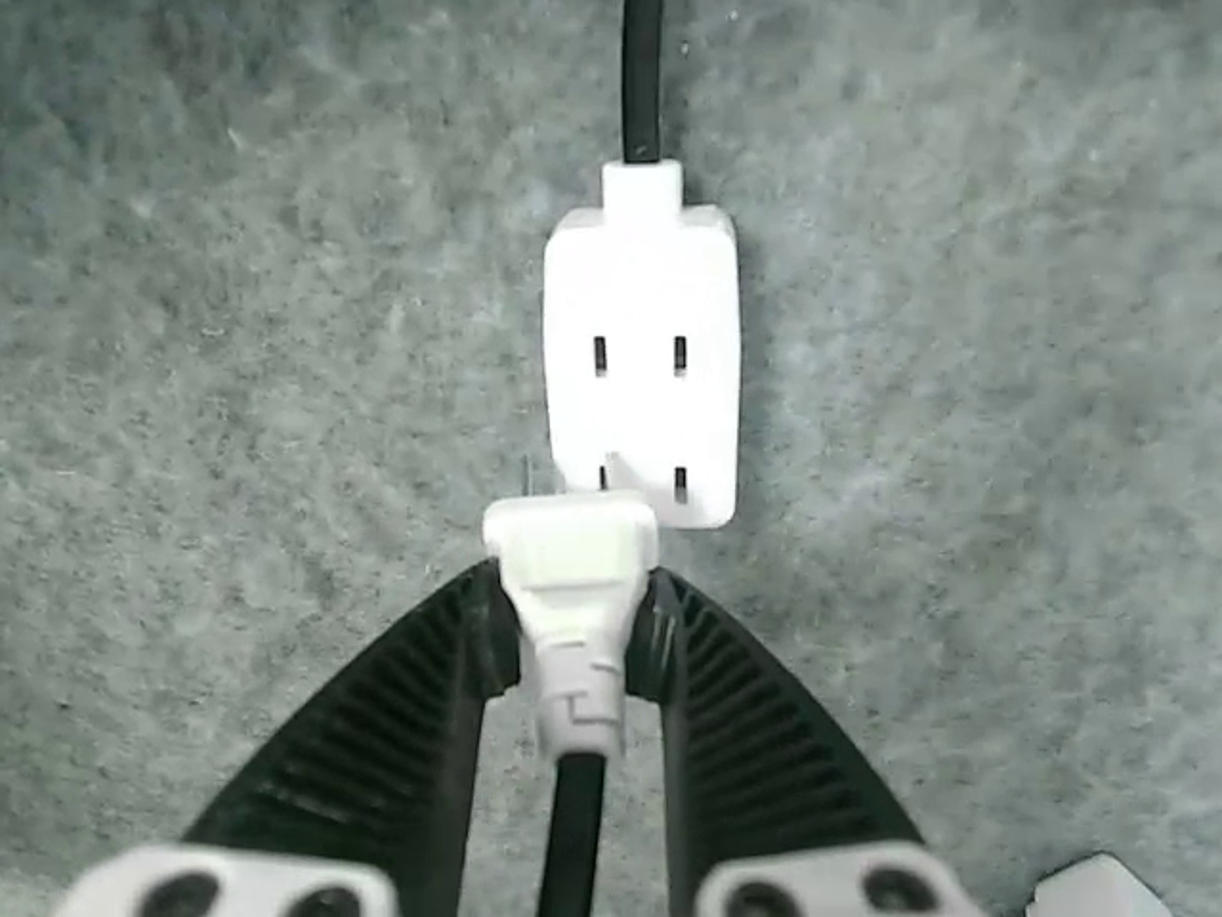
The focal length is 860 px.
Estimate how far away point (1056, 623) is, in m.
0.170
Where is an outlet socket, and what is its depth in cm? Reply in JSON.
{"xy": [644, 365], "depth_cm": 13.1}
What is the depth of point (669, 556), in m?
0.170
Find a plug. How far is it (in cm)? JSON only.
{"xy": [569, 545], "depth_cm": 12.3}
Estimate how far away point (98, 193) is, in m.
0.145
